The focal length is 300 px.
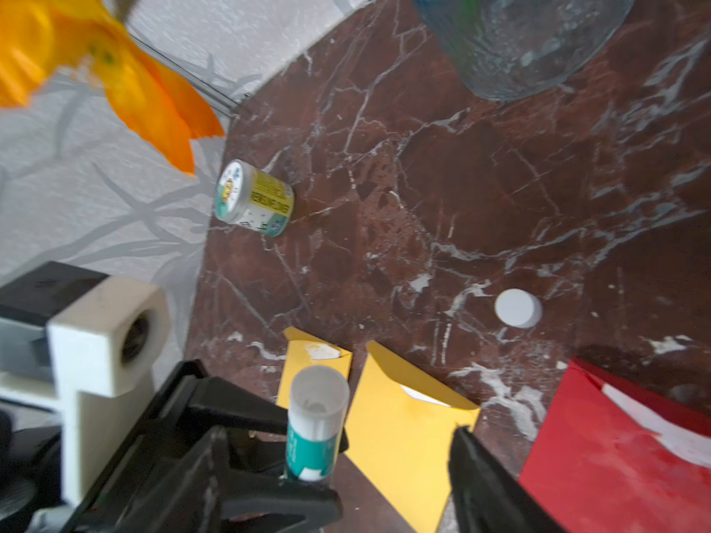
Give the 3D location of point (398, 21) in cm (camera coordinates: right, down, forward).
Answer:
(5.2, -28.0, 37.4)

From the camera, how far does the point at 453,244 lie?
0.272 metres

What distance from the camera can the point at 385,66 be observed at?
14.71 inches

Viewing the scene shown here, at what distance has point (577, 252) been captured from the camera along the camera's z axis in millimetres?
213

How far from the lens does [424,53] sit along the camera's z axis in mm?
337

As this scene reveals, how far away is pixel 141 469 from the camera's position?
0.122 m

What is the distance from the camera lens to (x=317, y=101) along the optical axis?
18.09 inches

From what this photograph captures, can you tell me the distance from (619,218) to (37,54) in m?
0.276

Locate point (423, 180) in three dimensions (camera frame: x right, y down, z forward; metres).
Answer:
(0.066, -0.080, 0.306)

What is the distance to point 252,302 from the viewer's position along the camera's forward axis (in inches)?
18.69

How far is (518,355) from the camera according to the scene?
8.79 inches

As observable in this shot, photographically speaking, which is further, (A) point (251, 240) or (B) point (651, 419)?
(A) point (251, 240)

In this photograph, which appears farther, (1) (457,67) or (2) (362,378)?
(2) (362,378)

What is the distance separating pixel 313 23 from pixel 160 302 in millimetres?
549

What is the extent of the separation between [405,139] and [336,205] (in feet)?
0.364

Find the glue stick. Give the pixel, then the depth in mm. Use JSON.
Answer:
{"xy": [316, 424], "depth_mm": 112}

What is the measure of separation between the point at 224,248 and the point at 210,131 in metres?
0.530

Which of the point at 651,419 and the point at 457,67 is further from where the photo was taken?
the point at 457,67
